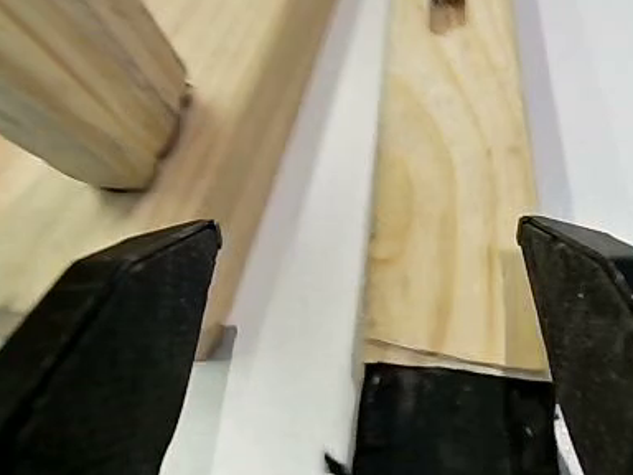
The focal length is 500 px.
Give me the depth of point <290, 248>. 14.1 cm.
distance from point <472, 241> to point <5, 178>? 13.4 cm.
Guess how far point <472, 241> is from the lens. 11.4 cm.
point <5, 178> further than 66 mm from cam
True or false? True.
